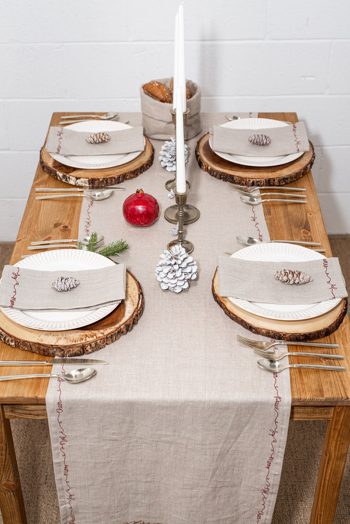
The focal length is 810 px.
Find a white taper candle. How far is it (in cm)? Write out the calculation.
Position in the image: (179, 145)
Edges: (178, 87), (180, 192)
Span in pixels = √((180 - 178)² + (192 - 87)²) = 105 px
Physical span ≈ 23.7 cm
Distance = focal length × physical span / span in pixels = 810 × 23.7 / 105 = 182.8 cm
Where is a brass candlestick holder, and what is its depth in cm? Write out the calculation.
Position in the image: (171, 184)
Edges: (176, 111), (185, 224)
Span in pixels = √((185 - 176)² + (224 - 111)²) = 113 px
Physical span ≈ 29.9 cm
Distance = focal length × physical span / span in pixels = 810 × 29.9 / 113 = 214.3 cm
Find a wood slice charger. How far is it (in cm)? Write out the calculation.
Position in the image: (283, 326)
Edges: (216, 300), (336, 329)
Span in pixels = √((336 - 216)² + (329 - 300)²) = 123 px
Physical span ≈ 27.1 cm
Distance = focal length × physical span / span in pixels = 810 × 27.1 / 123 = 178.5 cm
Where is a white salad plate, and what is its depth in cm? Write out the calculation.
Position in the image: (281, 257)
Edges: (258, 245), (305, 319)
Span in pixels = √((305 - 258)² + (319 - 245)²) = 88 px
Physical span ≈ 19.5 cm
Distance = focal length × physical span / span in pixels = 810 × 19.5 / 88 = 179.5 cm
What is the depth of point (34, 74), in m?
2.916
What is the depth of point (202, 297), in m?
1.879
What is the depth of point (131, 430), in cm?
173.6
